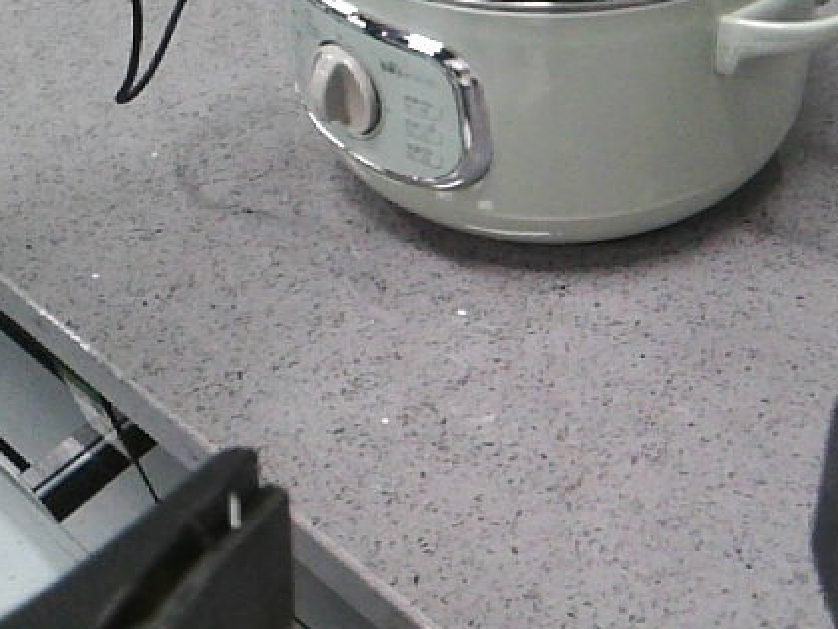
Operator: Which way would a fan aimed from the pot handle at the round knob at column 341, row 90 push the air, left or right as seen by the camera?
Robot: Left.
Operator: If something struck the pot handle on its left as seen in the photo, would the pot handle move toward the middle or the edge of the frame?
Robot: The edge.
